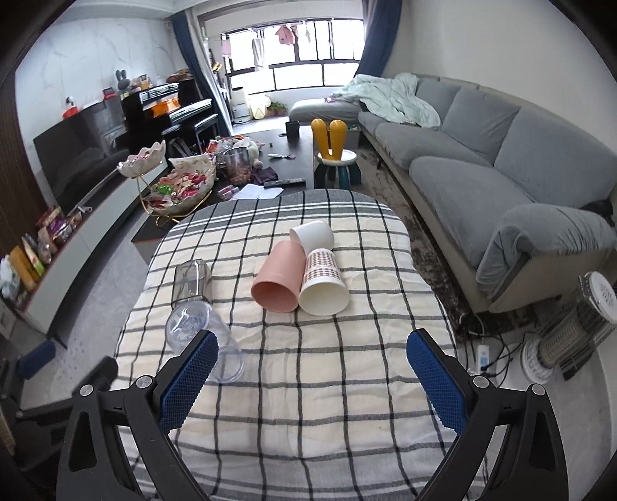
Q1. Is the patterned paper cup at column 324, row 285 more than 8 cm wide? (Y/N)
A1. N

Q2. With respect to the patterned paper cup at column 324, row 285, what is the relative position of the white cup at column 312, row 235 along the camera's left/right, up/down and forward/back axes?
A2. left 1.5 cm / up 7.8 cm / forward 7.9 cm

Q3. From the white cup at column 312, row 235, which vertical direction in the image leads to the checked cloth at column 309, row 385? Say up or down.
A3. down

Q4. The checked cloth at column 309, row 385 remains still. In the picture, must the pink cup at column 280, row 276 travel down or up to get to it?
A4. down

